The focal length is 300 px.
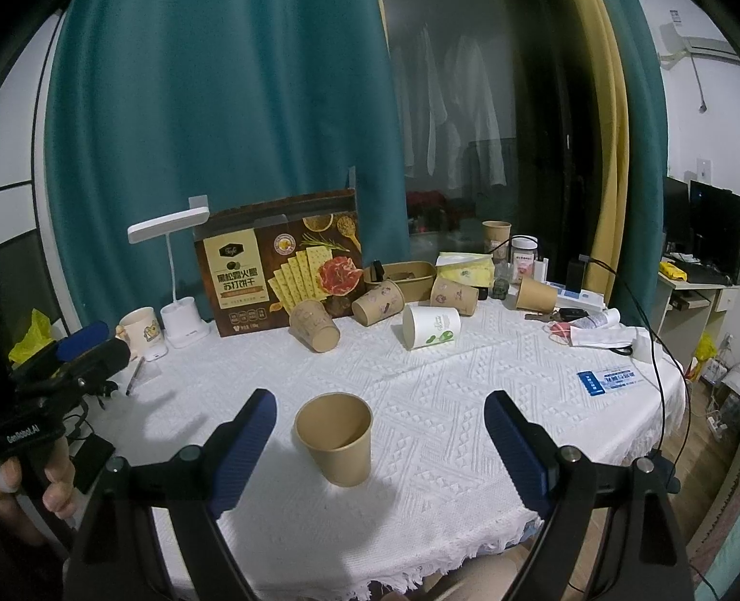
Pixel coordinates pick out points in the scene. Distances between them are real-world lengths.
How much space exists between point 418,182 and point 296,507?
110.0cm

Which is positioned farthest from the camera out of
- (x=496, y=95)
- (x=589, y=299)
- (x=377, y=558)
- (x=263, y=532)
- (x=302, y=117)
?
(x=496, y=95)

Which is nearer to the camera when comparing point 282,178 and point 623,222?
point 282,178

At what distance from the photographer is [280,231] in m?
0.523

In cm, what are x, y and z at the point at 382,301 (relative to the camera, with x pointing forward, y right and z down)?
(55.6, 2.3, 0.1)

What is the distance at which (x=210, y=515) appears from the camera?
0.164ft

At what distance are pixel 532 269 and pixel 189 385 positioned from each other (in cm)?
76.1

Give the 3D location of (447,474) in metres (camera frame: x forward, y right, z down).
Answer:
(0.263, 0.081, 0.182)

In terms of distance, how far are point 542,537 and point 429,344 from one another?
447 mm

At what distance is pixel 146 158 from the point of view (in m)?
0.470

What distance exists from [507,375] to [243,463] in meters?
0.400

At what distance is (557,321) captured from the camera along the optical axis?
1.580 ft

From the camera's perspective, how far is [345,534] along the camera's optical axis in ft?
0.690

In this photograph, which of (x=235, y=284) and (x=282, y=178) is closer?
(x=235, y=284)

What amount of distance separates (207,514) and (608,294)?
1224 millimetres

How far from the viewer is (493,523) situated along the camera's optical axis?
0.654 feet

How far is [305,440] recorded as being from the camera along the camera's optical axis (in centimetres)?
24.3

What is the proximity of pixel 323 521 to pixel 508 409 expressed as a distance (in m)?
0.241

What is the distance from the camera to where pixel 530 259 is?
2.029ft

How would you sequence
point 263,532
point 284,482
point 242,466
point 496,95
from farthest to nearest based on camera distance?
point 496,95 → point 284,482 → point 263,532 → point 242,466

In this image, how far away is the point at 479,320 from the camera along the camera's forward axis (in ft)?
1.761

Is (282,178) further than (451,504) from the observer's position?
Yes

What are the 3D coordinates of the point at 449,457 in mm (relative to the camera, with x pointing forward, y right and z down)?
(282, 87, 172)
